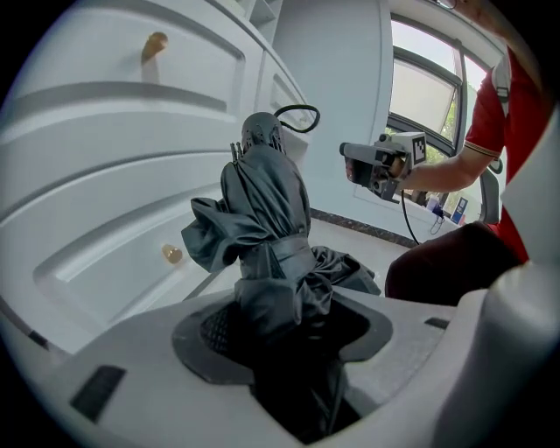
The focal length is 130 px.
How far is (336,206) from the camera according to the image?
1101 millimetres

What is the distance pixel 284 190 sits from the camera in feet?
0.31

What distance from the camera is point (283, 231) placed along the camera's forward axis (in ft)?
0.29

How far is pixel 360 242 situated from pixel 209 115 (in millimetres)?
1175

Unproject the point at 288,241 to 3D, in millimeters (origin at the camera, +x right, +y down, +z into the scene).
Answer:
(5, 11, 86)

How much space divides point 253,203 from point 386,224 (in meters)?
1.34

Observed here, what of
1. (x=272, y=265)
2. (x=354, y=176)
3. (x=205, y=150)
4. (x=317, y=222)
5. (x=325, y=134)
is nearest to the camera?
(x=272, y=265)

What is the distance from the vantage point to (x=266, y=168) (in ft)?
0.31

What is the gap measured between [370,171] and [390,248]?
1.10 meters

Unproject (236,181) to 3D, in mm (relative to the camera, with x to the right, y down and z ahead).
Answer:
(-33, -31, 93)

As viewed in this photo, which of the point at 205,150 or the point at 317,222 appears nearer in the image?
the point at 205,150

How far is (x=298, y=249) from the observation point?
89mm

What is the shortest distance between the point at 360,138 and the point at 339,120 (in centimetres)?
21.3

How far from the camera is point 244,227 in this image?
8.3cm

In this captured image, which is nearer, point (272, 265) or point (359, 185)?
point (272, 265)

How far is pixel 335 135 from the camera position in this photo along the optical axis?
2.851ft

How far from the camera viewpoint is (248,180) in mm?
91

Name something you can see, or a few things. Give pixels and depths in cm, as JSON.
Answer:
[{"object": "umbrella", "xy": [267, 219], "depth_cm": 8.8}]
